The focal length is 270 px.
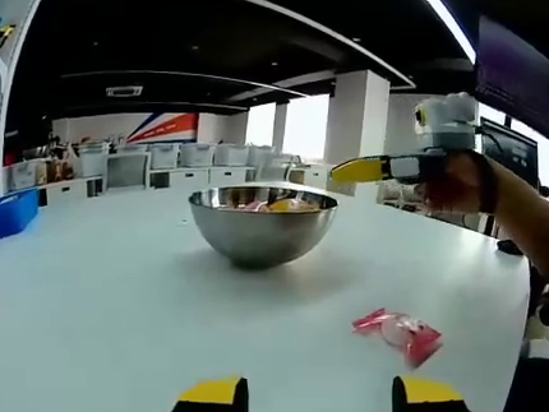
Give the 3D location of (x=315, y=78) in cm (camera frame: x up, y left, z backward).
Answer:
(266.6, -74.2, -509.9)

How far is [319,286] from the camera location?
0.305 m

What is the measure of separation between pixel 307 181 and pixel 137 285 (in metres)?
3.057

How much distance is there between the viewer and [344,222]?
62.8 cm

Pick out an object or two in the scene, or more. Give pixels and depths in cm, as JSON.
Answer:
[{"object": "pink marshmallow", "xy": [400, 333], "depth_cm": 18.8}, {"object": "bench", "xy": [95, 310], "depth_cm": 22.3}, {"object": "bowl", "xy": [262, 222], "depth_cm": 27.4}]

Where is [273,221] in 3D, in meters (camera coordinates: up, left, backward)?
(-0.015, 0.001, -0.274)

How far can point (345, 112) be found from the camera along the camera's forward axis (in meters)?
4.457

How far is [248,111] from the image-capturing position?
269.63 inches

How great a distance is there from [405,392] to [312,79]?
230.57 inches

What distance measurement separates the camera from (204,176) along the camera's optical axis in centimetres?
253.6

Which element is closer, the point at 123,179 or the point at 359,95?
the point at 123,179

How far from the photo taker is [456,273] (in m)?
0.350

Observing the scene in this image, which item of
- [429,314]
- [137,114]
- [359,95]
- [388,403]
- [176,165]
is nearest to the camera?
[388,403]

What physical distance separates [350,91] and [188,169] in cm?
329.6

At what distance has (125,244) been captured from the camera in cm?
42.0

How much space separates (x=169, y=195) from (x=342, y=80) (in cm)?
450.1

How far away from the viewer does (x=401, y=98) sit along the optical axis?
469.9 centimetres

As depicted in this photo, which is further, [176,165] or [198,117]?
[198,117]
